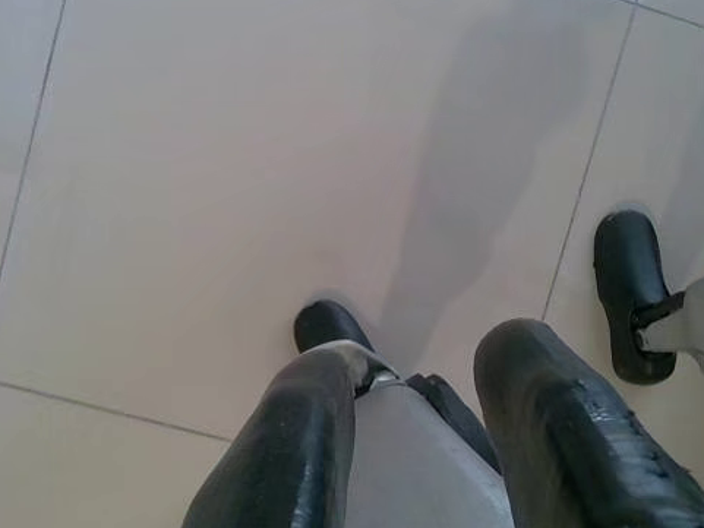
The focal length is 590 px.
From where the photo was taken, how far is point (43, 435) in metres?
0.656

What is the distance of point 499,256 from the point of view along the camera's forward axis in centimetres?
67.2

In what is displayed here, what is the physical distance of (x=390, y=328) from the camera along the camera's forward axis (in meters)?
0.672

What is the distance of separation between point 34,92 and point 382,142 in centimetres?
37.8

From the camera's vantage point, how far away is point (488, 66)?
2.144 feet

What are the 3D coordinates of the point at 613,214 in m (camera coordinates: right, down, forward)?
(0.302, -0.057, 0.673)

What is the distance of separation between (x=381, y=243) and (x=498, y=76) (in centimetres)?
22.5

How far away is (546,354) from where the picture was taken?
0.084m

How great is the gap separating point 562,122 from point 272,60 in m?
0.328

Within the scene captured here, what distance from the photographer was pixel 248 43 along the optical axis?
638mm

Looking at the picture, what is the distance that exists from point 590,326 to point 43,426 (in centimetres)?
64.4

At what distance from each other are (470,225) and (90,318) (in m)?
0.439

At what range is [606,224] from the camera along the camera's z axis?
0.667m

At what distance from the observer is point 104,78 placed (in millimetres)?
639

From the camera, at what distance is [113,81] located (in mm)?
639

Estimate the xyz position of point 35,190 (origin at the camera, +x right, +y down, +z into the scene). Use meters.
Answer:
(-0.344, -0.079, 0.641)

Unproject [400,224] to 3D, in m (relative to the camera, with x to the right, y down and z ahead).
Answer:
(0.054, -0.044, 0.664)

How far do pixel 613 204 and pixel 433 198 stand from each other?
211mm
